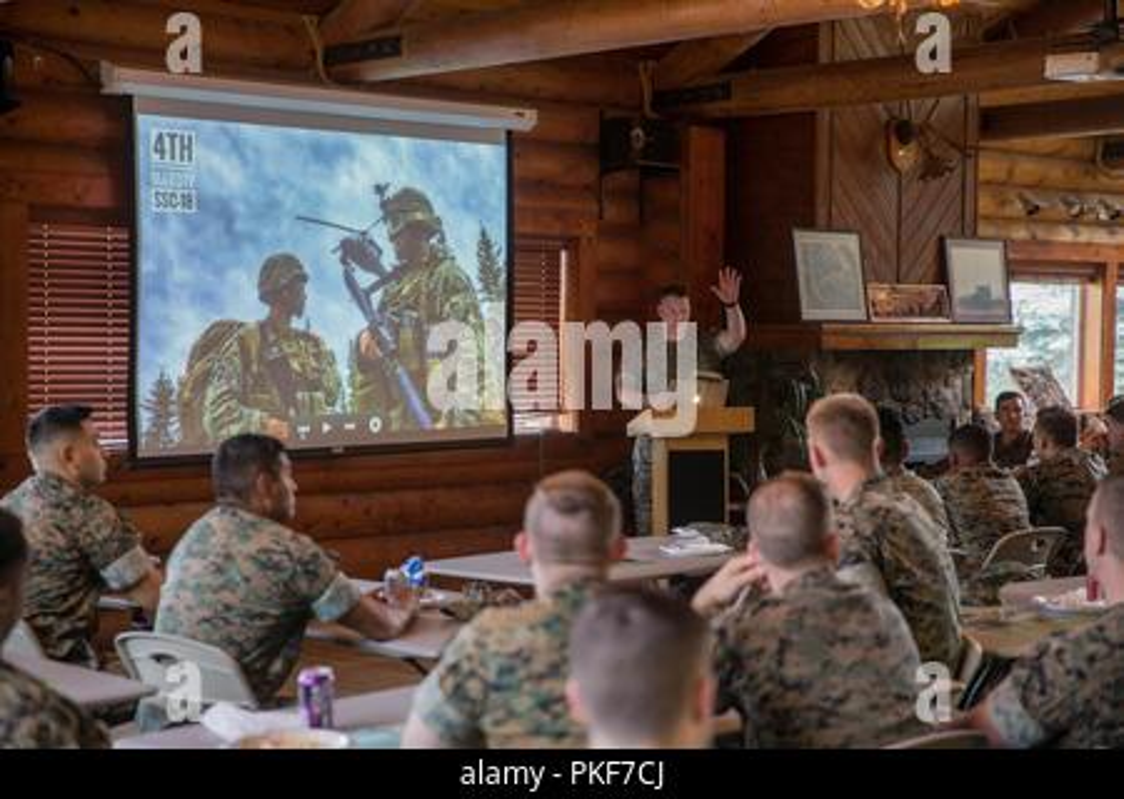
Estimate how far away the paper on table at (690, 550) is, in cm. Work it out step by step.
Edges: (661, 551), (729, 548)
Actual size ≈ 24.6 cm
Size in pixels = sqrt((729 - 661)^2 + (551 - 548)^2) = 68 px
Focal length ≈ 1690 px
Depth = focal length * actual size / size in pixels = 1690 * 24.6 / 68 = 611.4 cm
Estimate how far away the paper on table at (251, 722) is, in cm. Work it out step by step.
Edges: (201, 718), (299, 728)
Actual size ≈ 20.2 cm
Size in pixels = sqrt((299 - 201)^2 + (728 - 718)^2) = 99 px
Depth = focal length * actual size / size in pixels = 1690 * 20.2 / 99 = 344.8 cm
